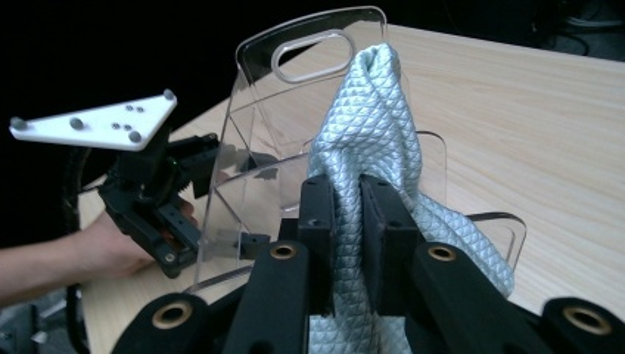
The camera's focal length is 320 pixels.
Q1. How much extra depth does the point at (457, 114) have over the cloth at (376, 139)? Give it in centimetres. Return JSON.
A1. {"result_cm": 27.7}

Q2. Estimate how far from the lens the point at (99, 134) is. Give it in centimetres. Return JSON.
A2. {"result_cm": 19.3}

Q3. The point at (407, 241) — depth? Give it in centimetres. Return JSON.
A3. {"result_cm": 7.1}

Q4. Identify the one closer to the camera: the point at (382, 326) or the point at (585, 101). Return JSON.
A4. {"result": "point at (382, 326)"}

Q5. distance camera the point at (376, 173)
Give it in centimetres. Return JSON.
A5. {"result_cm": 10.3}

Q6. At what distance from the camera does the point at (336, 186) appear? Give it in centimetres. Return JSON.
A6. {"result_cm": 9.5}

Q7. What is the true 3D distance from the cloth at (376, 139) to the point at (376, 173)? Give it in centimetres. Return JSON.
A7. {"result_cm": 1.2}

